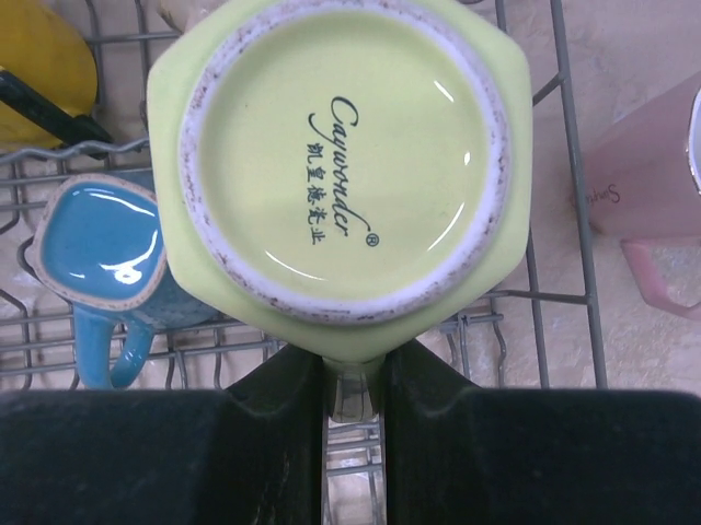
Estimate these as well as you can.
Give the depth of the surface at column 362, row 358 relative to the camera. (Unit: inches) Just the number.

3

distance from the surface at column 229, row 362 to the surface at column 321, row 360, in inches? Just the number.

7

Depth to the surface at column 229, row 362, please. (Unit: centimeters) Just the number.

27

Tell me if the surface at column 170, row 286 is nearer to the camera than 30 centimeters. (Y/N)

Y

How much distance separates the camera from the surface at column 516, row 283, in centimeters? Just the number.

28

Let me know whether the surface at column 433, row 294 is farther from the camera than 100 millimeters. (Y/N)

N

